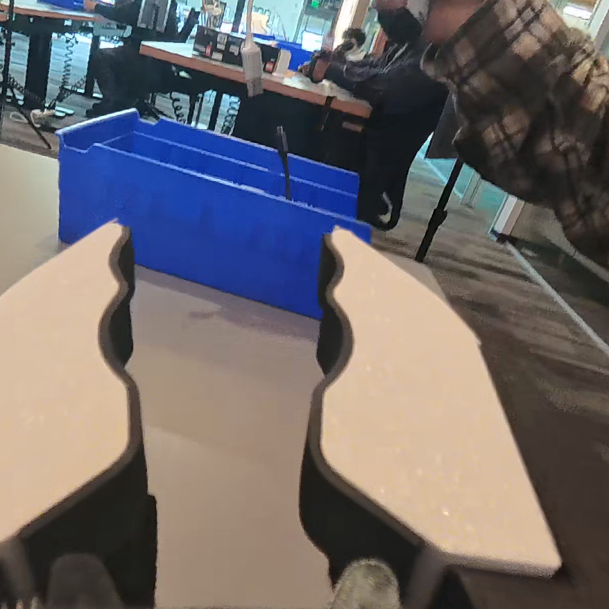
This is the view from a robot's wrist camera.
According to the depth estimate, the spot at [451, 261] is 3533 millimeters from the camera.
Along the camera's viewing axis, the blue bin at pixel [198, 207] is 468 millimeters out.
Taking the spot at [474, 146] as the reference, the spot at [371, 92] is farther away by 1351 millimeters.
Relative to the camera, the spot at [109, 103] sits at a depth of 4131 millimeters.
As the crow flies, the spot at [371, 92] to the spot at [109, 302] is 1893 millimeters.
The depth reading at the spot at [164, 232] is 483 millimeters.
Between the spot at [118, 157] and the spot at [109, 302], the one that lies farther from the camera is the spot at [118, 157].
